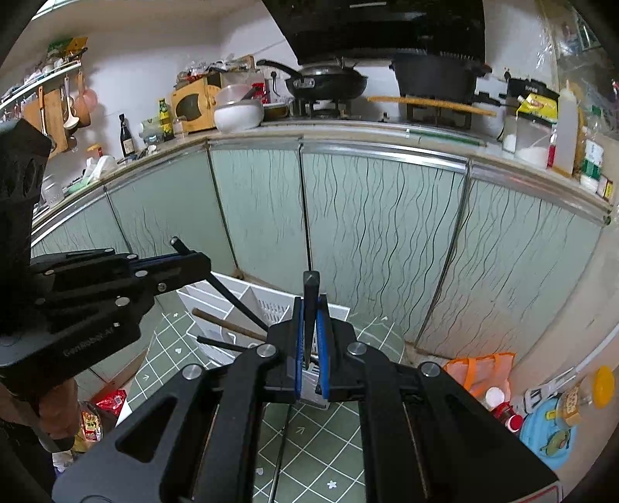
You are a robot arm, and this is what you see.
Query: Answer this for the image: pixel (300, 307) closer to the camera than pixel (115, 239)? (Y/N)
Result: Y
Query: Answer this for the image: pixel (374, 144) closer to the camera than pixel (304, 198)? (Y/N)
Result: Y
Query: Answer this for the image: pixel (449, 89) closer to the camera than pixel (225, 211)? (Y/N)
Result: Y
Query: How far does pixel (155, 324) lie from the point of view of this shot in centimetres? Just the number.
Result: 83.6
